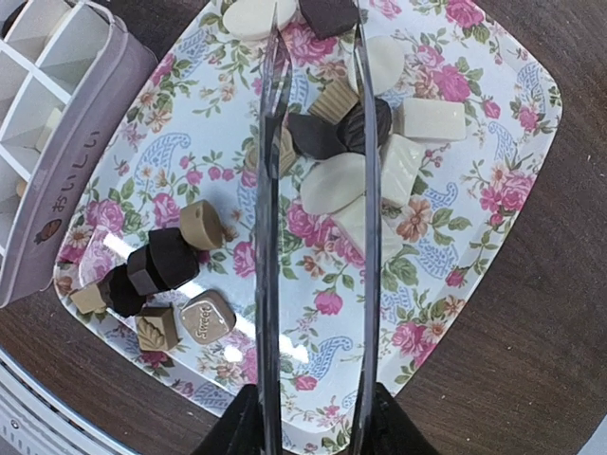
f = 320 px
When adding a border on one side to centre the pink floral tray located at x=177, y=147, which side is left without a border, right or left? -> right
Which side should I shove the pink floral tray located at x=177, y=147 from, right or left, so it slides out of the frame across the more distant side edge? -> left
